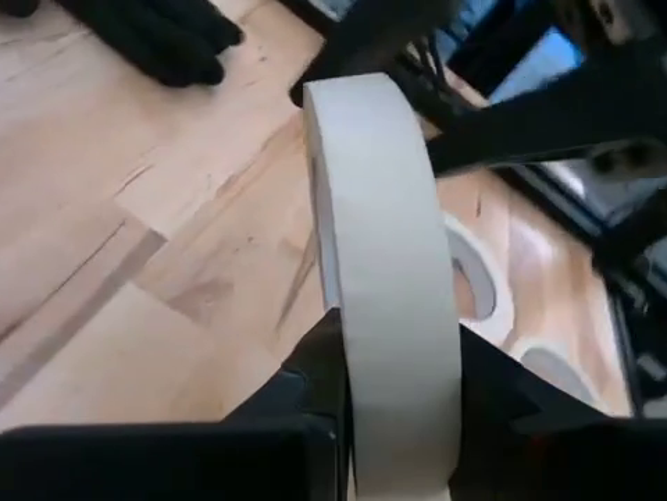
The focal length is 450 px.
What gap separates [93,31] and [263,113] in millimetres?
115

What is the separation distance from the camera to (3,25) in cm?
25.3

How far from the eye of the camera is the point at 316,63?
0.123 metres

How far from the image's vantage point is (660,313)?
522 millimetres

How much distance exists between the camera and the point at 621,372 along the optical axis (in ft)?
1.263

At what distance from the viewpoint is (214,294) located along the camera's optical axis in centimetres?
22.2

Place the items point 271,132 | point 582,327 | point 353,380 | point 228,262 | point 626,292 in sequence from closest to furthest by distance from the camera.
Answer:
point 353,380 < point 228,262 < point 271,132 < point 582,327 < point 626,292

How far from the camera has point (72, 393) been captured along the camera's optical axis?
0.167 m

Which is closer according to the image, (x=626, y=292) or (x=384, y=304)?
(x=384, y=304)

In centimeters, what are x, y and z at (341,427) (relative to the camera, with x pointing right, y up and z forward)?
(0.1, -2.3, 5.8)

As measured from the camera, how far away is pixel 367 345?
73 mm

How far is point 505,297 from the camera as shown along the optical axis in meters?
0.321

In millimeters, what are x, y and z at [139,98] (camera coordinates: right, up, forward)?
(-116, 92, 275)

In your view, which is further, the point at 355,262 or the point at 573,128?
the point at 573,128

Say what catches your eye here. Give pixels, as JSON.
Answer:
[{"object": "band", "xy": [381, 320]}]

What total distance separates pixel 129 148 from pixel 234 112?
0.088m

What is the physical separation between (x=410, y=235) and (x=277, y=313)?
16.7 cm

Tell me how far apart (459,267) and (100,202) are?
246mm
